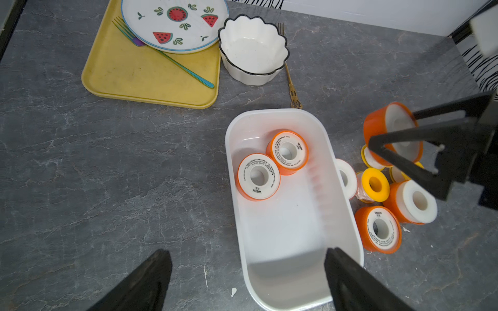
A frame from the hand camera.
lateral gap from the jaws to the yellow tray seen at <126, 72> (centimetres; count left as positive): 22
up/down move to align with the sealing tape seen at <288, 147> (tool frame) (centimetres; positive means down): 4
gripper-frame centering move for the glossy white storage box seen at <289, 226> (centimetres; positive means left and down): -7, 14
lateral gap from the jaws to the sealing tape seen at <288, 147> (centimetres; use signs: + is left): -7
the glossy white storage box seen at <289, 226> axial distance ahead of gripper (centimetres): 14
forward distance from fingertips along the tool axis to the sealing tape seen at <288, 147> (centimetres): 22
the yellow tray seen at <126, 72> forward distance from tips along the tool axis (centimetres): 28
